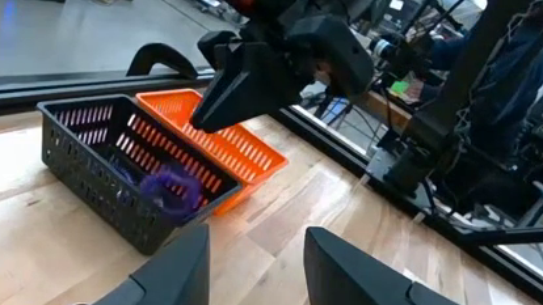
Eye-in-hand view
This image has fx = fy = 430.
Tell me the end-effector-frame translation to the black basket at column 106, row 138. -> 13.3 centimetres to the left; 5.6 centimetres down; 31.6 centimetres forward.
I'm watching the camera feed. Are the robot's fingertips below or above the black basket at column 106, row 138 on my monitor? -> Below.
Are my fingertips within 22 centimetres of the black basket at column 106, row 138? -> No.
